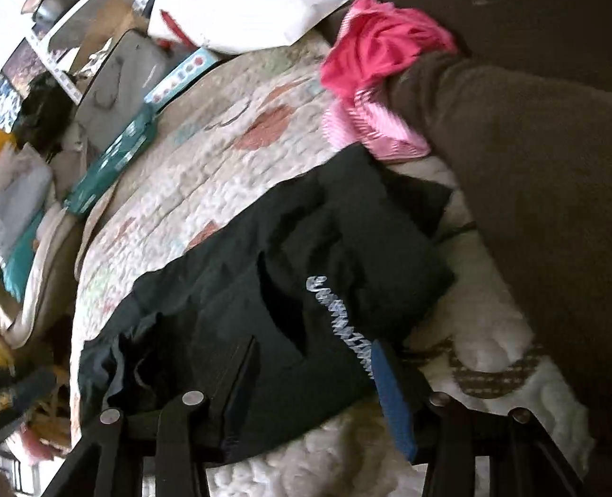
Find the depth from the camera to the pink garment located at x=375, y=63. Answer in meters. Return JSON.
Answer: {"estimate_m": 0.249}
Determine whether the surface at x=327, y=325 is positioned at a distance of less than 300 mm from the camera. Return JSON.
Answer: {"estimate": true}
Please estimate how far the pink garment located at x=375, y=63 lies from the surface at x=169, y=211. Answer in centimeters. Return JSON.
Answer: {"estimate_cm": 33.9}
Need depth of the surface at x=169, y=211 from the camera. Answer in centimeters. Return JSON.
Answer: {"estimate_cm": 40.0}
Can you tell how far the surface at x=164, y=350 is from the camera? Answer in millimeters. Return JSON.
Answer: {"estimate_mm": 215}
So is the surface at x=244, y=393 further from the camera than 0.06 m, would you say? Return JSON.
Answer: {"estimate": true}
